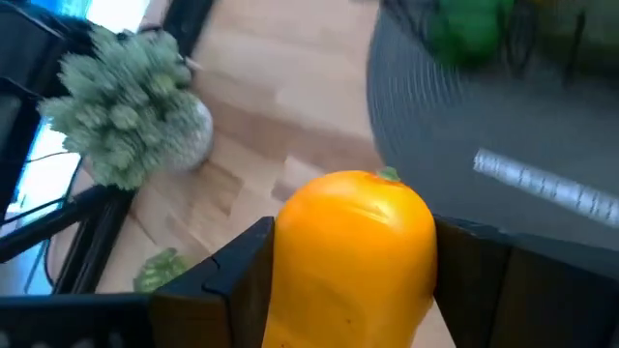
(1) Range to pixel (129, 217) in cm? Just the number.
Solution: 43.6
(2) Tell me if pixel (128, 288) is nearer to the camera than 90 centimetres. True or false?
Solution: true
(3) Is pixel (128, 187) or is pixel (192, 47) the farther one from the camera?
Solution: pixel (192, 47)
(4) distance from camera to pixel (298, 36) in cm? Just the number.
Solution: 33.4
